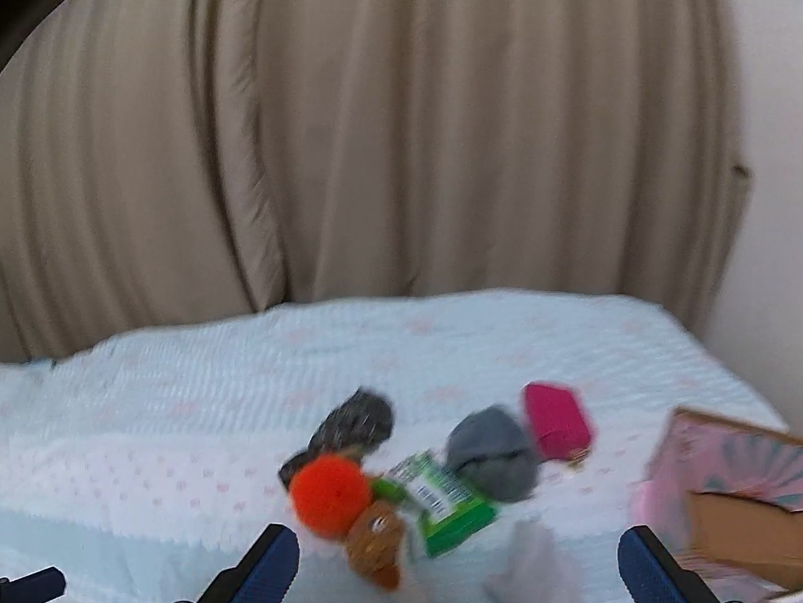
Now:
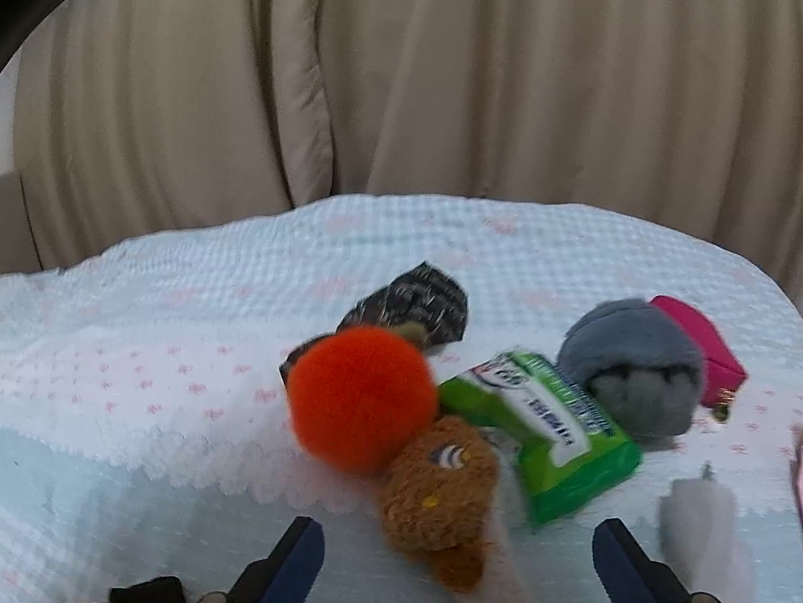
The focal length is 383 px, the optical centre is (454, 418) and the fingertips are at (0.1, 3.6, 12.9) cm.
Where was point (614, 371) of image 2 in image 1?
[472, 462]
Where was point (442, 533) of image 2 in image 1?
[375, 562]
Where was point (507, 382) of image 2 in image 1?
[407, 479]
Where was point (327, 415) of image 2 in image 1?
[314, 509]
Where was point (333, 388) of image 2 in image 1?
[316, 495]
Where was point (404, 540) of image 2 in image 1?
[358, 567]
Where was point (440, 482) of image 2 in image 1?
[373, 538]
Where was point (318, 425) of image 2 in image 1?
[310, 515]
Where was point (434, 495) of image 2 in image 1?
[370, 544]
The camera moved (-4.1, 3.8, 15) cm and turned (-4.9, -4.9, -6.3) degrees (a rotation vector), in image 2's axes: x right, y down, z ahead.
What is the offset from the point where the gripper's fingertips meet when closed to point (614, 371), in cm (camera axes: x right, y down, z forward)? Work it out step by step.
Match in image 1: (472, 462)
Lens distortion: too large to triangulate
Depth by eye: about 18.5 cm
Right of the camera: about 8.3 cm
Down from the camera: about -2.4 cm
From the fingertips = (right, down, depth) - fingertips = (8.3, -2.4, 18.5) - (0.1, 3.6, 12.9) = (8.2, -6.0, 5.6) cm
Between the fingers? no
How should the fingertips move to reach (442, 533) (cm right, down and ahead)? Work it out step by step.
Match in image 1: (375, 562)
Lens distortion: too large to triangulate
Depth by eye: about 13.3 cm
Right of the camera = (x - centre x) * depth / focal length = (442 - 454) * 13.3 / 383 = -0.4 cm
Down from the camera = (y - centre y) * depth / focal length = (533 - 418) * 13.3 / 383 = 4.0 cm
From the fingertips = (right, down, depth) - fingertips = (-0.4, 4.0, 13.3) - (0.1, 3.6, 12.9) = (-0.5, 0.4, 0.4) cm
Between the fingers? yes
